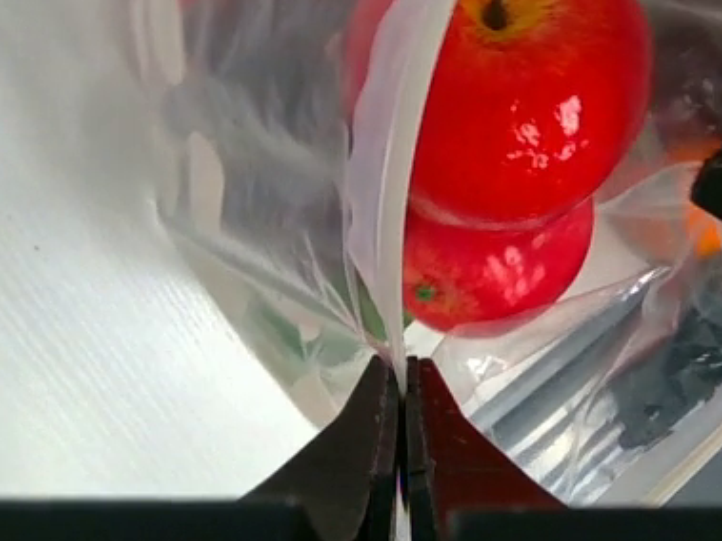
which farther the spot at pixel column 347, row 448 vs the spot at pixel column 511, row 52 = the spot at pixel column 511, row 52
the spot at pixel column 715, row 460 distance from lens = 57.2 centimetres
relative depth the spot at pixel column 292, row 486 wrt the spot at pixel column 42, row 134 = -23.3 centimetres
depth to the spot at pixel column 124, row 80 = 32.6 centimetres
